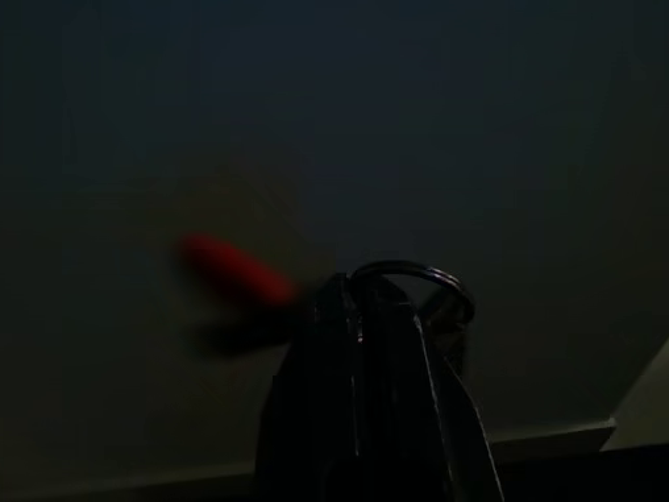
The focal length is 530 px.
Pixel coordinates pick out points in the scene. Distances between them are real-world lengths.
(1) So how far is the spot at (361,75) from the spot at (422,362)?
Solution: Around 30.8 centimeters.
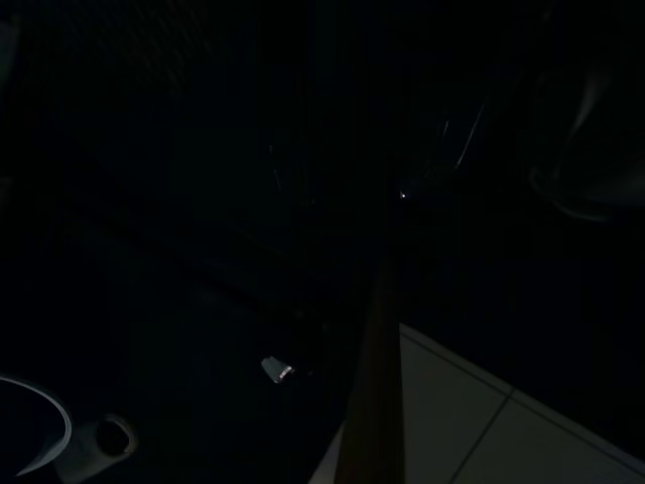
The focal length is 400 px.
(2) So how far is the spot at (430,344) from the spot at (524,455)?
Solution: Around 21.8 centimeters.
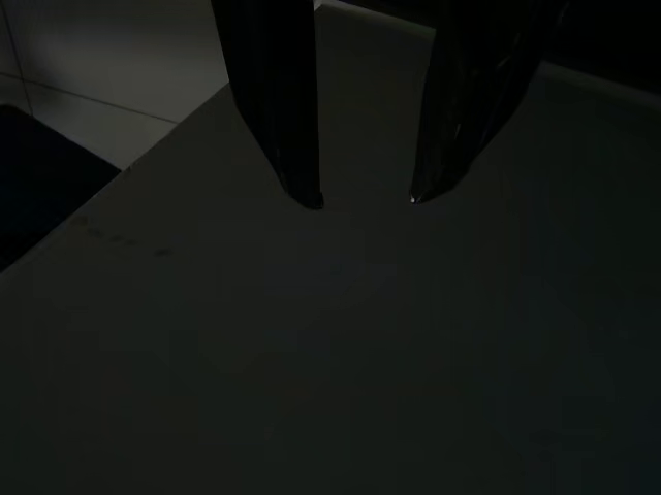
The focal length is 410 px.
(3) So how far is the spot at (77,84) from the spot at (52,58)?
Solution: Around 6.3 centimeters.
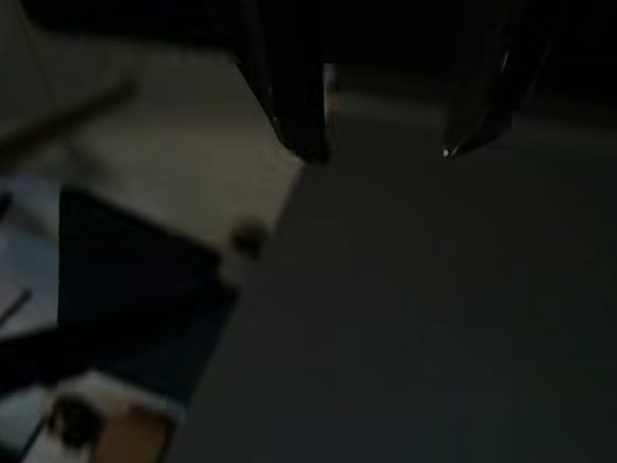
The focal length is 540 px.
(4) So how far is the spot at (401,323) from the spot at (216,417)?
Solution: Around 18.0 centimeters.
